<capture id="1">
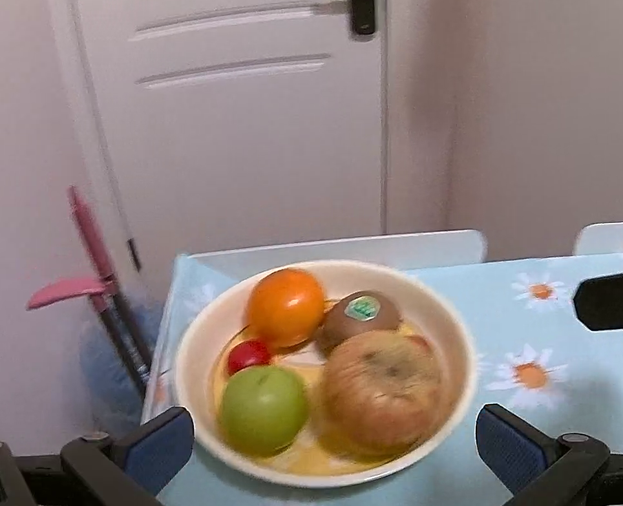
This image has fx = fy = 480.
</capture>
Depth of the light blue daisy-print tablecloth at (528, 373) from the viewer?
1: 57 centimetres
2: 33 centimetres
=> 2
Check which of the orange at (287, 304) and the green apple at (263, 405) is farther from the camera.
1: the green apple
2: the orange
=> 2
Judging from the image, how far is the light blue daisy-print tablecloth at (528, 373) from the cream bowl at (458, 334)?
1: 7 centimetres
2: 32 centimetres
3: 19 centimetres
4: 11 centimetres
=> 1
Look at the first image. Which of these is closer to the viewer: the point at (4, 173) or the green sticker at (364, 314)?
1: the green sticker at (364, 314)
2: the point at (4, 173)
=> 1
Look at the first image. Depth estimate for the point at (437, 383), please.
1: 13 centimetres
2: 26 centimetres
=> 2
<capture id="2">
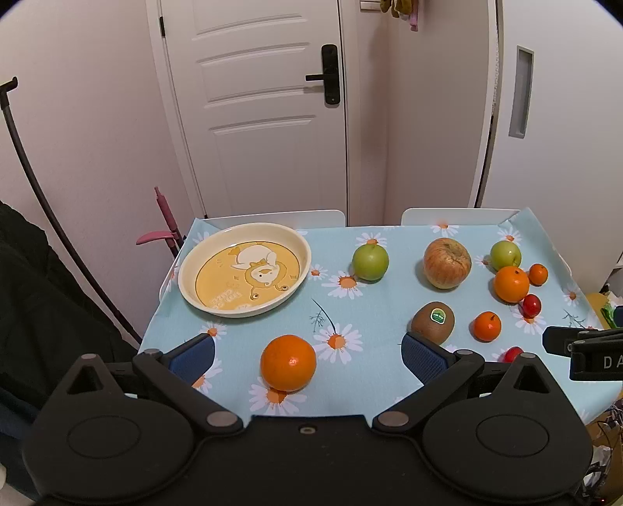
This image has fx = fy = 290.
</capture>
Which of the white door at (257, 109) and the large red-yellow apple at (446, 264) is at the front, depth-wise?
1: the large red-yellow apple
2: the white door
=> 1
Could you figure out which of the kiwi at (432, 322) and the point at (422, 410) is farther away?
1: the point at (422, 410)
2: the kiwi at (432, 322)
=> 2
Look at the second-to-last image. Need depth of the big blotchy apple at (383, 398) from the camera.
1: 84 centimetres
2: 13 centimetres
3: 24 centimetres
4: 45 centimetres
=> 3
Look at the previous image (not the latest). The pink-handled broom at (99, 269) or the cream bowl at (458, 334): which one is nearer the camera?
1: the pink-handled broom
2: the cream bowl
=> 2
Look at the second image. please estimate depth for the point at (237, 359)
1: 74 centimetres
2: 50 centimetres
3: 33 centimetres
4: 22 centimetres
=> 3
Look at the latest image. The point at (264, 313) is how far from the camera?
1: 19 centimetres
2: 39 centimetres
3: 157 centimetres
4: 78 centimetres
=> 2
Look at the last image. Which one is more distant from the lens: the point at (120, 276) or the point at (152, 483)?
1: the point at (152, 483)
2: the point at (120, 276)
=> 2
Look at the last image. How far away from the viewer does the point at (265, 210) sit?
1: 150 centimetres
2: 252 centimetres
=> 1
